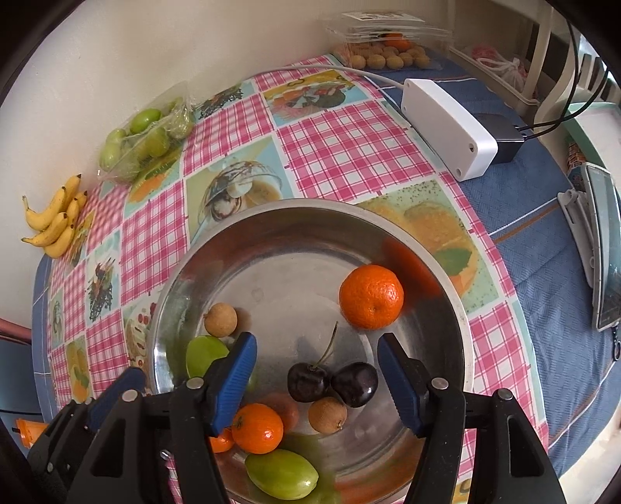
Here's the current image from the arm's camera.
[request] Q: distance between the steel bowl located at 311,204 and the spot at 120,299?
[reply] 25.9cm
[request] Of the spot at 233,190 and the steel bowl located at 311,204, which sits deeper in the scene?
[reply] The spot at 233,190
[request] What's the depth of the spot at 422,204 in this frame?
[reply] 17.8cm
